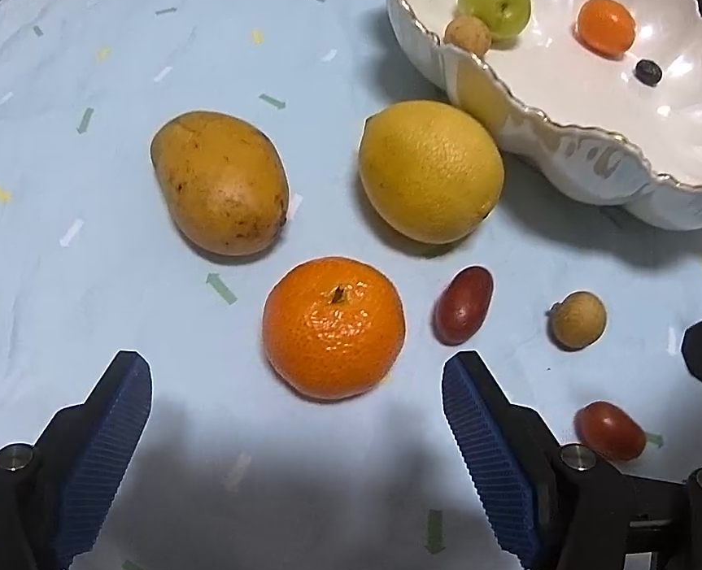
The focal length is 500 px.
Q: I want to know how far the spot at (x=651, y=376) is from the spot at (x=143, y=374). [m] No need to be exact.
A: 0.20 m
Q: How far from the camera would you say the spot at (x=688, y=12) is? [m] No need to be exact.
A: 0.28 m
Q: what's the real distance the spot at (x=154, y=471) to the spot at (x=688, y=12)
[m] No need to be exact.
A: 0.44 m
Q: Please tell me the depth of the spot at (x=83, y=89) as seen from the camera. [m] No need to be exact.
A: 0.23 m
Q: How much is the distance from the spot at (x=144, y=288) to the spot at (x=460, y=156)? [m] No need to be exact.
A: 0.13 m
